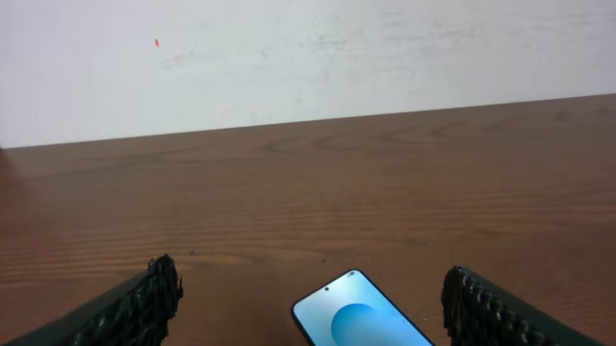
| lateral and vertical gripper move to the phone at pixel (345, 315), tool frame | Right 3 cm; down 14 cm |
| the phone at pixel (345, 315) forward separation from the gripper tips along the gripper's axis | 10 cm |
